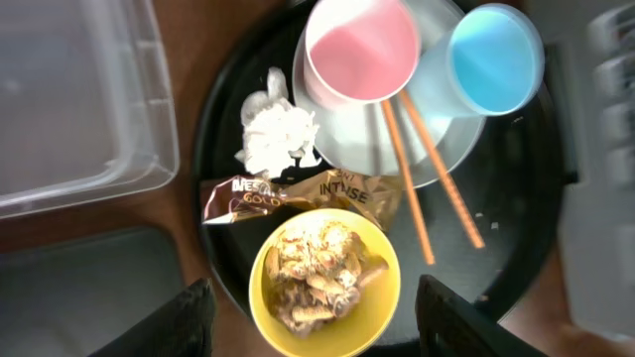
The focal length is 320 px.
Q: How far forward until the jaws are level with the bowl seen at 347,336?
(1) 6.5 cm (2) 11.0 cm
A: (2) 11.0 cm
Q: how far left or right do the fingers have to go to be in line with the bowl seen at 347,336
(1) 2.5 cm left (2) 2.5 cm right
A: (2) 2.5 cm right
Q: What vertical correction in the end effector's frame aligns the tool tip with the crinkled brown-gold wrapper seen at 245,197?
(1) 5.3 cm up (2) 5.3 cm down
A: (2) 5.3 cm down
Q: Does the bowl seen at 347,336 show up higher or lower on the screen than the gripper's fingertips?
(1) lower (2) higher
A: (1) lower
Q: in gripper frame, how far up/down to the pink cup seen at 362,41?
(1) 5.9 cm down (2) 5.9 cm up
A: (2) 5.9 cm up
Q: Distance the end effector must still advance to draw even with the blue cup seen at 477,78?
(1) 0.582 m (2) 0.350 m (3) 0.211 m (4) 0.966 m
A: (3) 0.211 m
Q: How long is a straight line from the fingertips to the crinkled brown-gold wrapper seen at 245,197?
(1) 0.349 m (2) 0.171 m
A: (2) 0.171 m
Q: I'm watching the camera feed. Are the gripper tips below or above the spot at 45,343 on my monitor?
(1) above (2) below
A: (1) above
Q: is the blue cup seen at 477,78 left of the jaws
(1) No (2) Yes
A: (1) No
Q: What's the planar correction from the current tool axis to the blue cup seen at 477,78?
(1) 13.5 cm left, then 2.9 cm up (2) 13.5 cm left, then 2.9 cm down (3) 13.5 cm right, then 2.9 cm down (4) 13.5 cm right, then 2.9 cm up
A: (4) 13.5 cm right, then 2.9 cm up
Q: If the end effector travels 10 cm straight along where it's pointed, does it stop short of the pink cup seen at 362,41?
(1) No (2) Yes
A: (2) Yes
